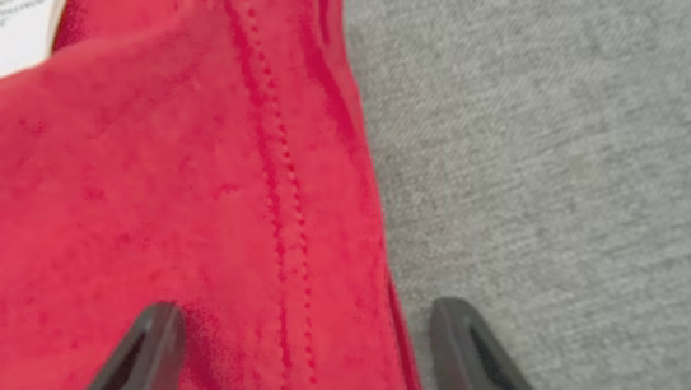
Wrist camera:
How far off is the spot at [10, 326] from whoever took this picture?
Depth: 102 millimetres.

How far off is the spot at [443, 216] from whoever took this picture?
Depth: 105 millimetres.

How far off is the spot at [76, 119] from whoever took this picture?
Depth: 113 millimetres.

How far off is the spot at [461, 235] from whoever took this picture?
Depth: 103 millimetres.

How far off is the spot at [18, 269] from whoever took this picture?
Depth: 106 millimetres.

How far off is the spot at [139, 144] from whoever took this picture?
Depth: 111 millimetres.

